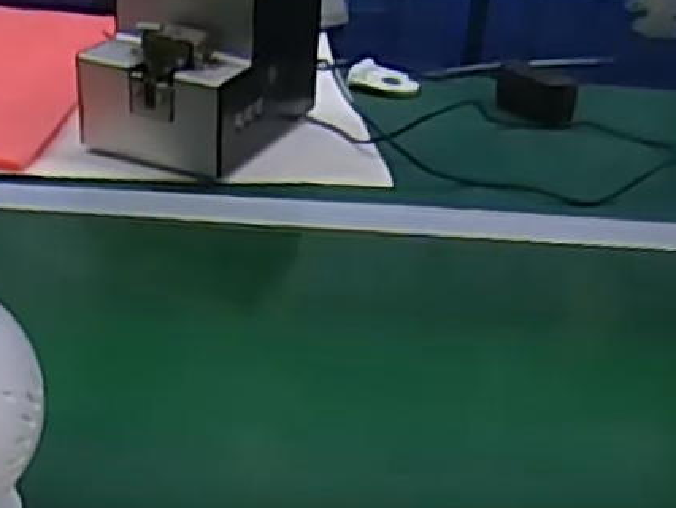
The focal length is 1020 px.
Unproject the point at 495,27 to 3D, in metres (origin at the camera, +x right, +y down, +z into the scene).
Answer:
(0.179, -0.256, 1.176)

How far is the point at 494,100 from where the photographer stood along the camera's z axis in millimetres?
1024

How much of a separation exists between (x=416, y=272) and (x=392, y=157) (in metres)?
0.445

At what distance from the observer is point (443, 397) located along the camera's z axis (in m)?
1.289

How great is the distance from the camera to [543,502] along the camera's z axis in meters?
1.288

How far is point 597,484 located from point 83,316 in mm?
670

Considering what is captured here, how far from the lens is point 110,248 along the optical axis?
1184mm

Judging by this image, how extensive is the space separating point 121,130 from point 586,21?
24.39 inches

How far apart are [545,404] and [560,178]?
0.494 m

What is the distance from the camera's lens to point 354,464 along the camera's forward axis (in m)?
1.271

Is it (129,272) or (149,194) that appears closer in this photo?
(149,194)

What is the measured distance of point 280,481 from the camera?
4.090ft

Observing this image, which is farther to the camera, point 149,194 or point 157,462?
point 157,462

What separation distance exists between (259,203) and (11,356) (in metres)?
0.436

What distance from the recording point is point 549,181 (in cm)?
87.3

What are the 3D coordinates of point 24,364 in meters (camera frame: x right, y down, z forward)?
(-0.124, 0.044, 0.402)

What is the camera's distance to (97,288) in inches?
46.94

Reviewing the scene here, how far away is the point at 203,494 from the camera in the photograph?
120.5cm

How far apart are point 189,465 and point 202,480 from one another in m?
0.024

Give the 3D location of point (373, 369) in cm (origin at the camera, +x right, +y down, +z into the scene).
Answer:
(4.5, 14.5, 127.7)

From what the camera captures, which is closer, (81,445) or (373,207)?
(373,207)
